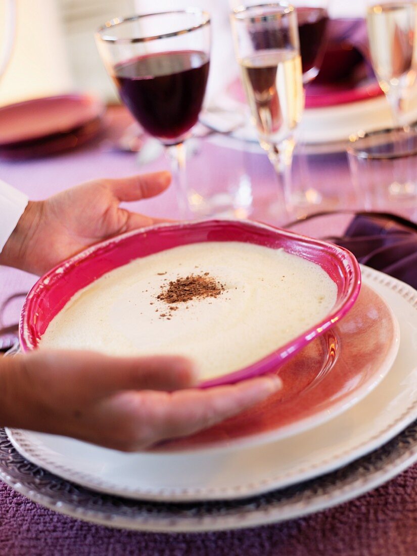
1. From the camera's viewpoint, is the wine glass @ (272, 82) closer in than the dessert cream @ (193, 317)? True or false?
false
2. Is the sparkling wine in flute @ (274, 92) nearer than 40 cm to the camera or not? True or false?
false
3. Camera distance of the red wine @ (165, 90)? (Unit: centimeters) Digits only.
88.7
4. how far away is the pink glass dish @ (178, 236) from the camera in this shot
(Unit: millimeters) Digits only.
776
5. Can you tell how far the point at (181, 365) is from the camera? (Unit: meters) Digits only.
0.569
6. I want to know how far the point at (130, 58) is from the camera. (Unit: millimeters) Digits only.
894
